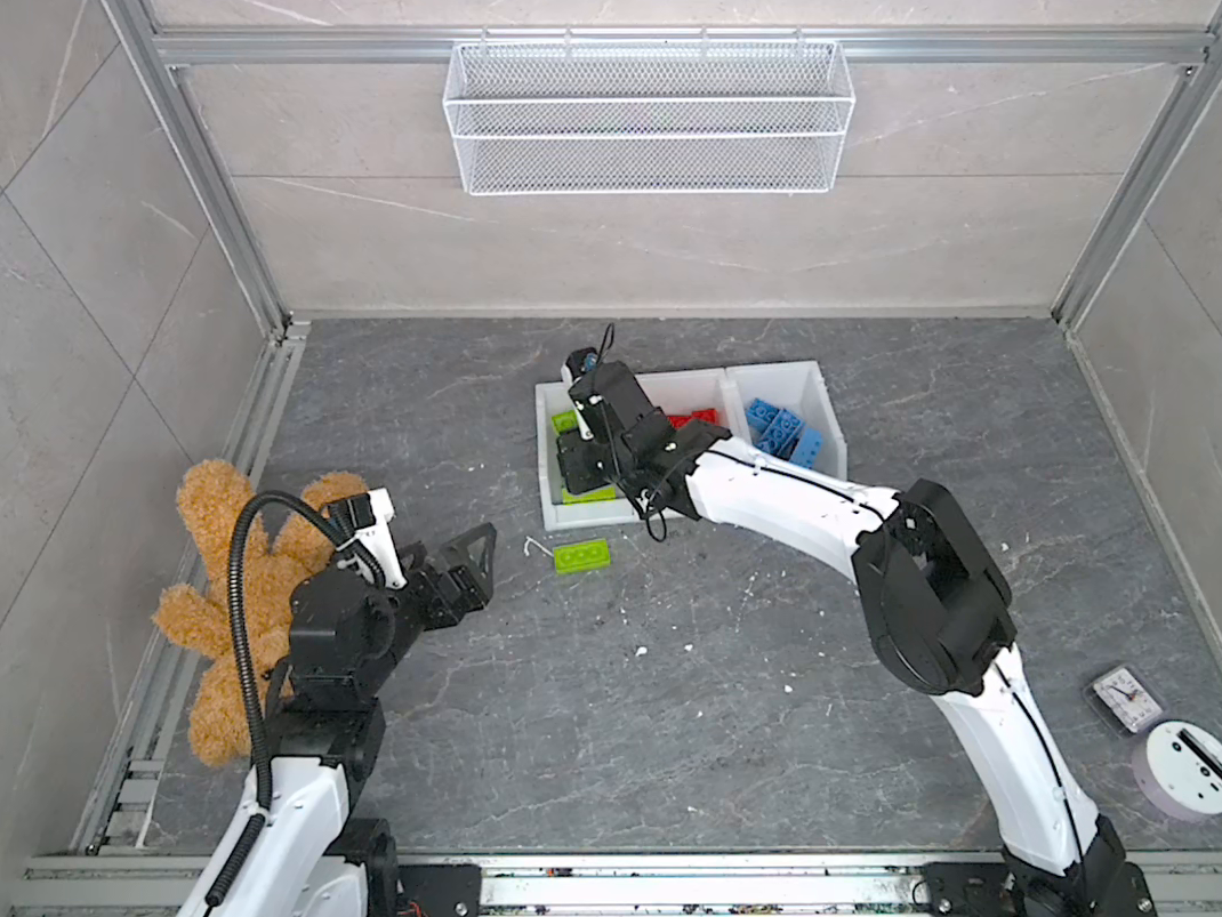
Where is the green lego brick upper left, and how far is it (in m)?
(596, 554), 0.978 m
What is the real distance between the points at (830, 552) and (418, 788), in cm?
49.7
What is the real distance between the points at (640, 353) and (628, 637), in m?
0.429
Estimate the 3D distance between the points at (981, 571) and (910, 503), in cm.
7.1
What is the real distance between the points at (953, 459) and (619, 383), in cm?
53.7
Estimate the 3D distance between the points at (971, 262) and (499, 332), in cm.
69.2
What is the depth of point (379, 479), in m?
1.046
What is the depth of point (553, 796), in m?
0.816
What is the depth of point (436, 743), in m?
0.847
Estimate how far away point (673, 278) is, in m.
1.226
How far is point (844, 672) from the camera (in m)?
0.895
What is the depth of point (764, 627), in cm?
93.2
